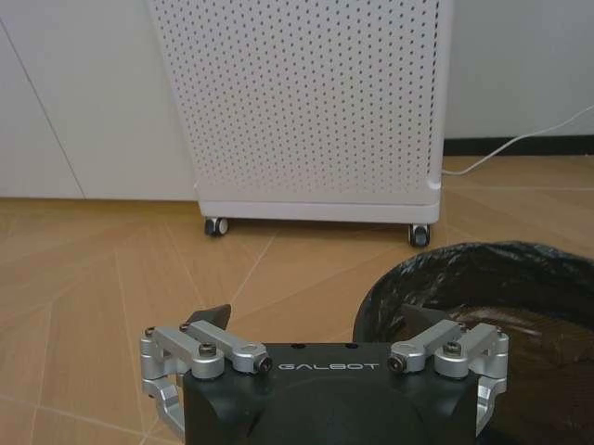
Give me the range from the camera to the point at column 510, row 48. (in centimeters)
99.7 cm
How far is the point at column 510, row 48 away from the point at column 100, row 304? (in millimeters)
1211 mm
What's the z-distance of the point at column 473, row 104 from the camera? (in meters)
1.096 m
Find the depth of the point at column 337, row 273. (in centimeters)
74.5 cm
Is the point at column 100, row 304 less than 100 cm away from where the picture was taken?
Yes
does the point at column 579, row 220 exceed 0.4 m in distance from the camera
Yes
